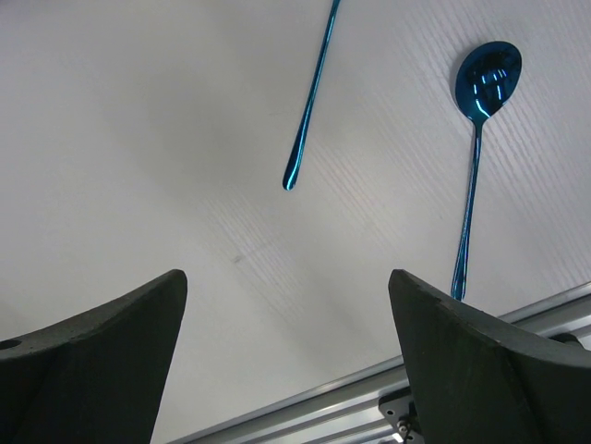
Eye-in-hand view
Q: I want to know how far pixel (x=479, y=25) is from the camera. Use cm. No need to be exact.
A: 24
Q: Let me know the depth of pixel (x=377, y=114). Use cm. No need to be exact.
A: 28
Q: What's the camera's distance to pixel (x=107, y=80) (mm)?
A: 312
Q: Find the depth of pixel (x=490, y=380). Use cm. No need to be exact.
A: 7
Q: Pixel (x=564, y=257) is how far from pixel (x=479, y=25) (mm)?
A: 193
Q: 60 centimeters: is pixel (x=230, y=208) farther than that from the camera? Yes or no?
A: no
